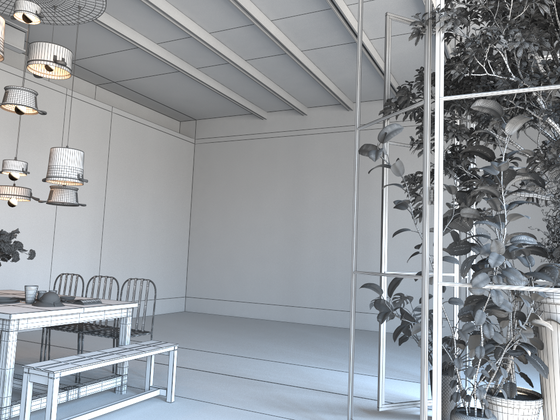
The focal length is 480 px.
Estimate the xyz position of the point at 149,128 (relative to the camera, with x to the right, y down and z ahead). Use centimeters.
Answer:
(-261, -163, 971)

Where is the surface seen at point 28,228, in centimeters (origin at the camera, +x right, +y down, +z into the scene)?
(-379, 28, 730)

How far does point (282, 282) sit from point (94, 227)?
3.70 m

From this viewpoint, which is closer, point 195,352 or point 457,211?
point 457,211

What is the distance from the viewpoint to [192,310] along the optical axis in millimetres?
10599

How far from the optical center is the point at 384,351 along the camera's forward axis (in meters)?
3.94

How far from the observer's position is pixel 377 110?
924 cm

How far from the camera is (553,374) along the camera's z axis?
323 cm

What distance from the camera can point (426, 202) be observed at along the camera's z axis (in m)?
2.94

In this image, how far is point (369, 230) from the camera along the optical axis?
29.7 ft

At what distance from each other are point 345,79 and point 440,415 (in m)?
6.45

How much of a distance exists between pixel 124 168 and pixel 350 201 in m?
4.31

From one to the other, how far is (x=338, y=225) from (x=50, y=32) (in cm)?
576

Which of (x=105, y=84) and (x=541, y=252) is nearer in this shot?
(x=541, y=252)

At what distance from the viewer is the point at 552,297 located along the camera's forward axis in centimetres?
321

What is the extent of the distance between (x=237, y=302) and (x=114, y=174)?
141 inches

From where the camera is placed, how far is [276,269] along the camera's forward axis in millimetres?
9816

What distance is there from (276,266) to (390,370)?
14.6 ft

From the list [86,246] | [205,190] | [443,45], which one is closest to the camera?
[443,45]

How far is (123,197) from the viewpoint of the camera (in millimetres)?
9052

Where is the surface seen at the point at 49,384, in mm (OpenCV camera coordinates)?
(-1452, 1101, 3055)

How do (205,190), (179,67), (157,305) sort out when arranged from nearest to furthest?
(179,67)
(157,305)
(205,190)

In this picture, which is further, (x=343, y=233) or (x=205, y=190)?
(x=205, y=190)
